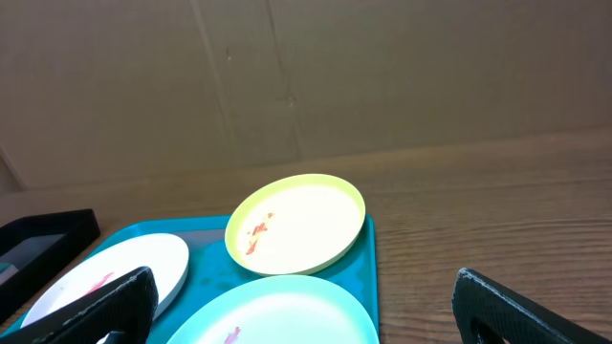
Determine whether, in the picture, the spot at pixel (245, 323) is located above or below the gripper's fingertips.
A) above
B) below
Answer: B)
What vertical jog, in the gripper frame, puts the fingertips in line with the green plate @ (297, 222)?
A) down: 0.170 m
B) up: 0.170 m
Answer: A)
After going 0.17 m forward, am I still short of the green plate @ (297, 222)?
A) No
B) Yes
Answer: B)
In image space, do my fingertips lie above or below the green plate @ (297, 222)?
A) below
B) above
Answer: A)
